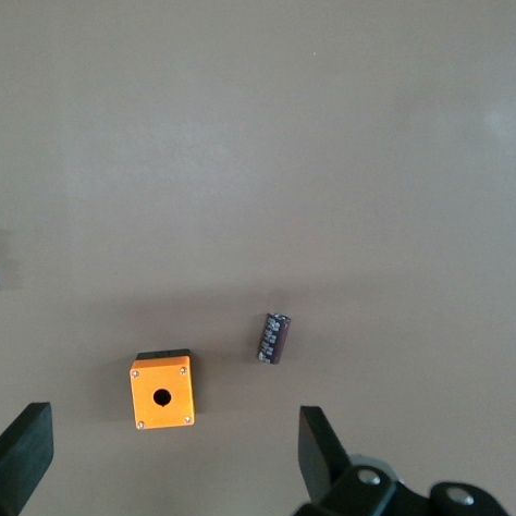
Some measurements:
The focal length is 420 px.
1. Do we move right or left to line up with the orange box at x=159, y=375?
left
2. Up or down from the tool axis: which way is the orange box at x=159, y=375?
down
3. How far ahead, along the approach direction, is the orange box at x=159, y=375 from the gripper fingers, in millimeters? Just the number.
336
